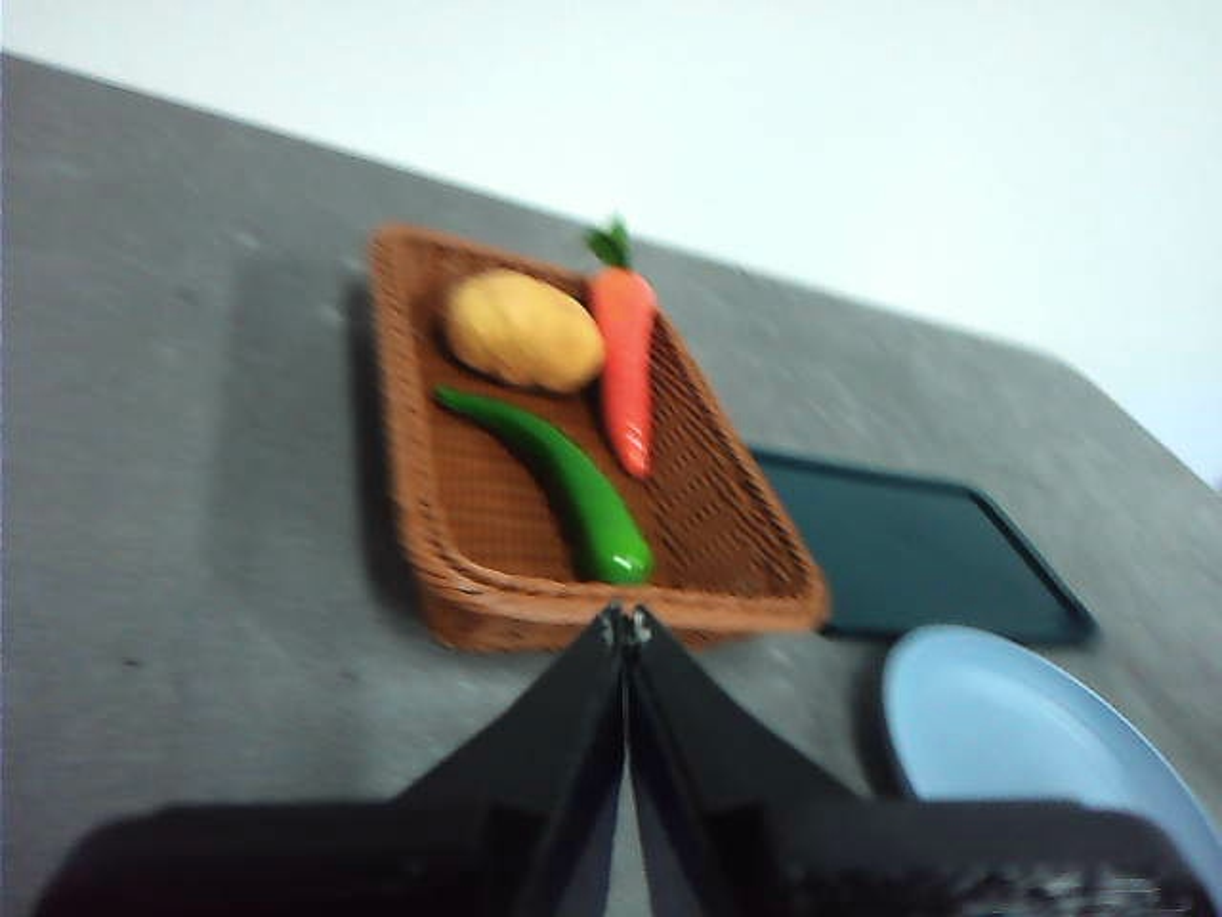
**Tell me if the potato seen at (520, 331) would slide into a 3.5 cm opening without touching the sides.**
nope

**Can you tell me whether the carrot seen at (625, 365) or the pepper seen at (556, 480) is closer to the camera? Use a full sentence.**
Between the carrot seen at (625, 365) and the pepper seen at (556, 480), the one closer to the camera is the pepper.

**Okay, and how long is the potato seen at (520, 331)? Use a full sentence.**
In real life, the potato seen at (520, 331) is about 3.8 in long.

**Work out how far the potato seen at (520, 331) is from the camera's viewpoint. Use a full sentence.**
The estimated depth of the potato seen at (520, 331) from the camera is 18.8 in.

